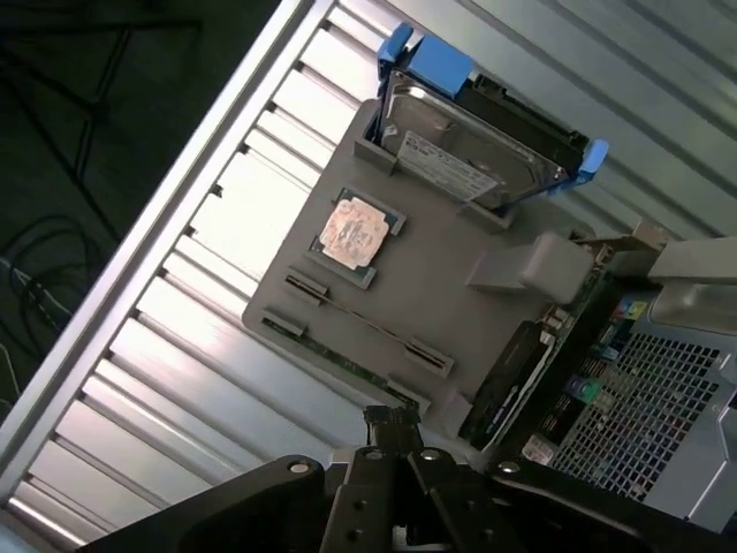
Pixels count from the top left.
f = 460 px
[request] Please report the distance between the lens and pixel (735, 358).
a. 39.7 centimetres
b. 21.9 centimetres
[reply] b
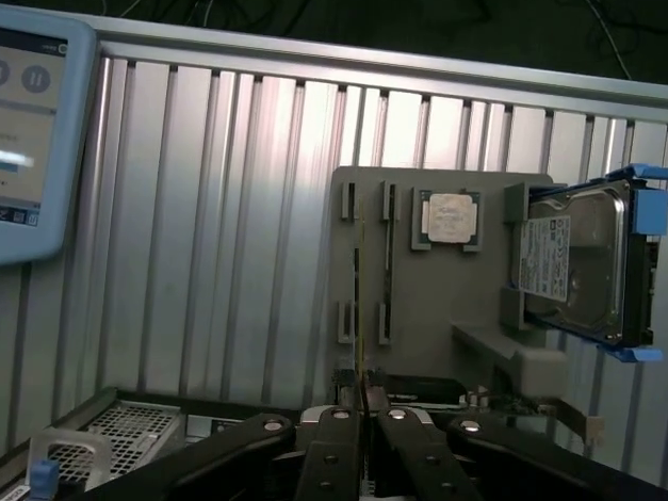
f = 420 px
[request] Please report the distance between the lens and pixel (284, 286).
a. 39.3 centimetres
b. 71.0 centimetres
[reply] a
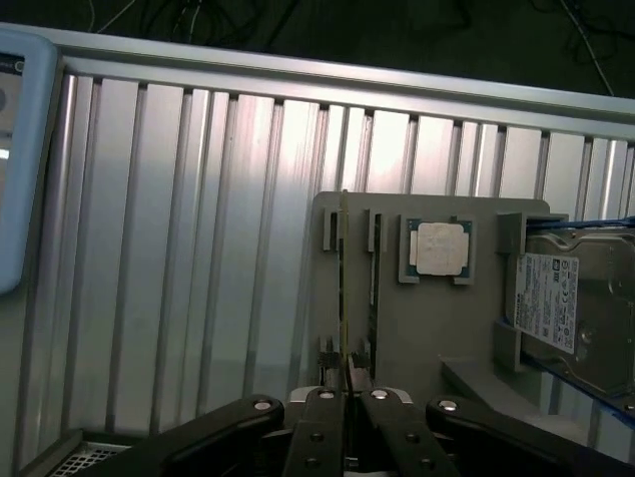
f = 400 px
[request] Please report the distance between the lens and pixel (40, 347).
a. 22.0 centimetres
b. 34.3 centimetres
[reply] b
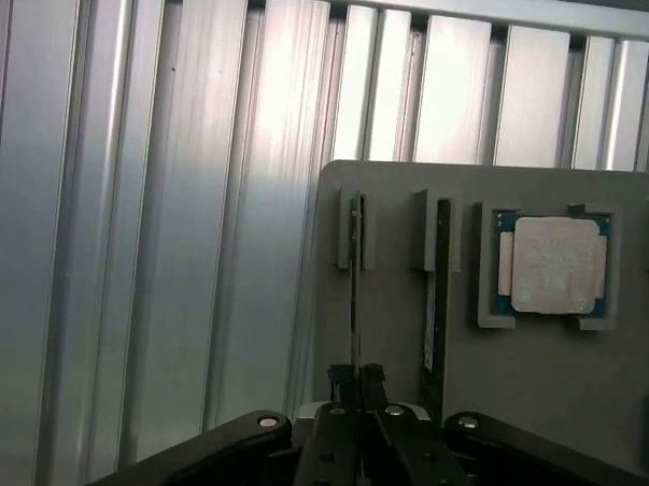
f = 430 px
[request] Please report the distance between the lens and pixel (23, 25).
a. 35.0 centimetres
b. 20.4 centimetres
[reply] b
